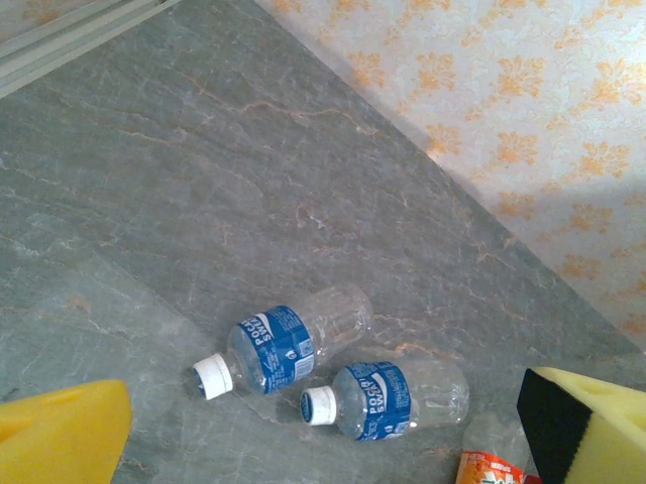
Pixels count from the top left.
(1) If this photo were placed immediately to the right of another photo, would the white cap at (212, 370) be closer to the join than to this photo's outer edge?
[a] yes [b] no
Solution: a
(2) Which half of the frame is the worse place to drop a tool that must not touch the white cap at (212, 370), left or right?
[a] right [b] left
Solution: b
